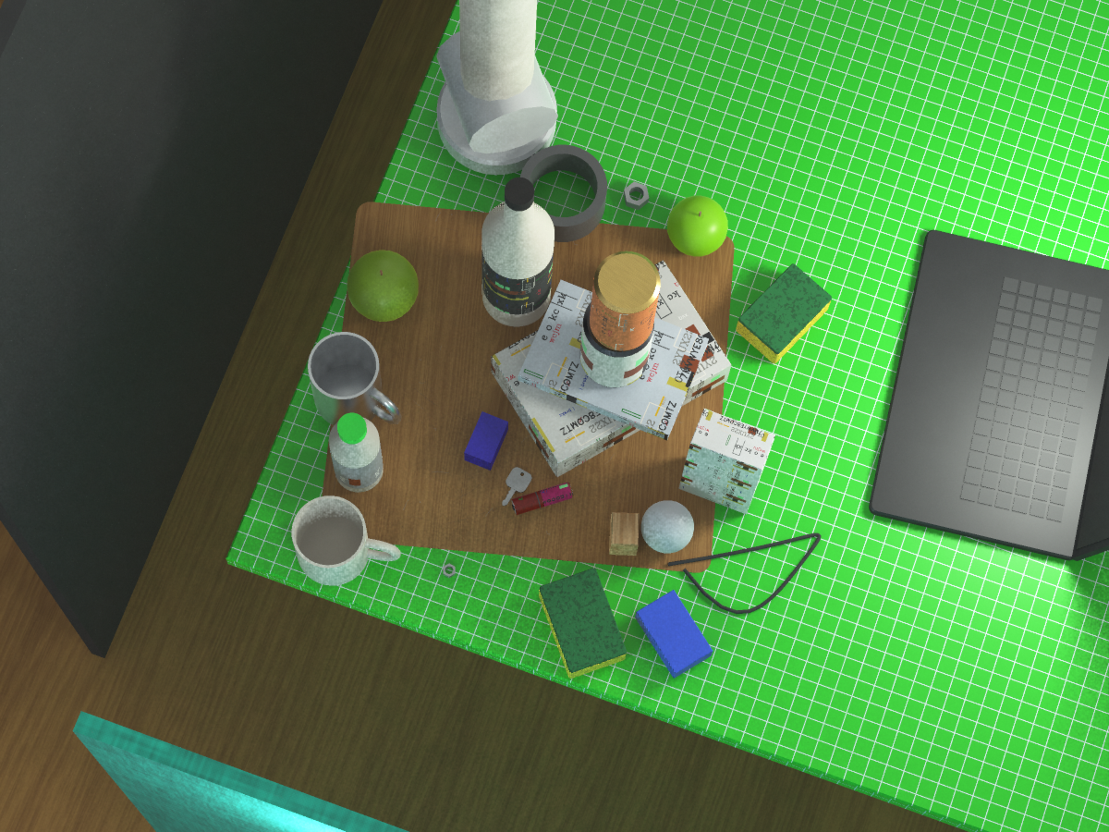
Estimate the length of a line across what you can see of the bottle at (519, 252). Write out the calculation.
Actual span ≈ 7.4 cm
Edges: (481, 252), (553, 252)
Apparent span = 553 − 481 = 72 px
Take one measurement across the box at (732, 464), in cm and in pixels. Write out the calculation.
Actual span ≈ 7.9 cm
Edges: (689, 447), (761, 475)
Apparent span = √((761 − 689)² + (475 − 447)²) = 77 px
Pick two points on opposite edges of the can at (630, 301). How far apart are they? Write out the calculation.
Actual span ≈ 6.5 cm
Edges: (591, 297), (656, 305)
Apparent span = √((656 − 591)² + (305 − 297)²) = 65 px
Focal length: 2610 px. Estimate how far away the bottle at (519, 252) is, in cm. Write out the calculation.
Depth = focal length × actual span / apparent span = 2610 × 7.4 / 72 = 268.2 cm
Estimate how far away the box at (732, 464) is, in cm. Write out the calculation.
Depth = focal length × actual span / apparent span = 2610 × 7.9 / 77 = 267.8 cm
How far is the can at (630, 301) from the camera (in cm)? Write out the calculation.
Depth = focal length × actual span / apparent span = 2610 × 6.5 / 65 = 261.0 cm
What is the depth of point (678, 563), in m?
2.803
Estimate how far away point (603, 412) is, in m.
2.788
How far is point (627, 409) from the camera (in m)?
2.780
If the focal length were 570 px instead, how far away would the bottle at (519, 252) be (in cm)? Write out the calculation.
Depth = focal length × actual span / apparent span = 570 × 7.4 / 72 = 58.6 cm
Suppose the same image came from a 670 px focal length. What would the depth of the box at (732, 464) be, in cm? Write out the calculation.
Depth = focal length × actual span / apparent span = 670 × 7.9 / 77 = 68.7 cm
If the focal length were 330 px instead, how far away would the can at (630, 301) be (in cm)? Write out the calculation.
Depth = focal length × actual span / apparent span = 330 × 6.5 / 65 = 33.0 cm
